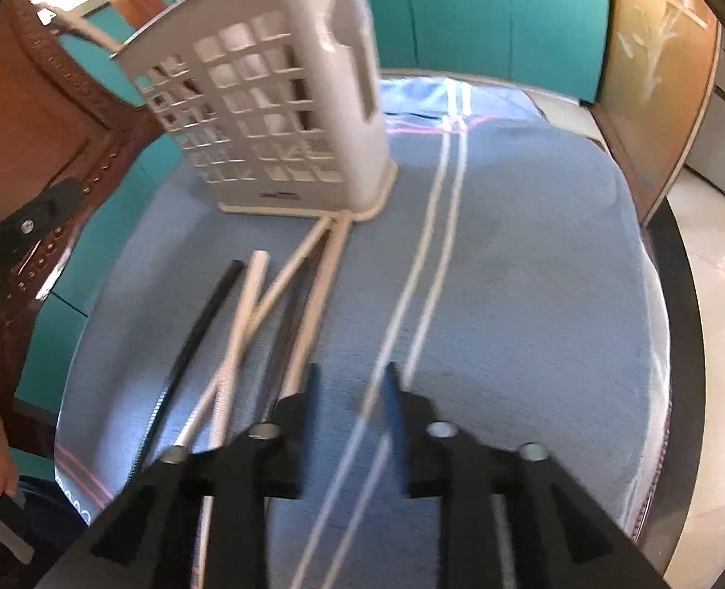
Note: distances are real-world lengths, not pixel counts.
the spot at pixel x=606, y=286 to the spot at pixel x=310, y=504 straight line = 7.1 inches
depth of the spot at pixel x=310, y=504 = 4.3 inches
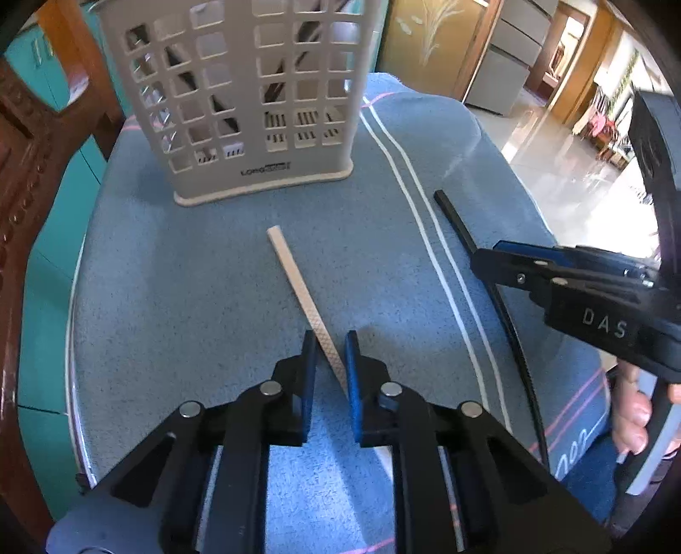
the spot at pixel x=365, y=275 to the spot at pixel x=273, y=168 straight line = 3.0 inches
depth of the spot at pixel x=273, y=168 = 5.2 inches
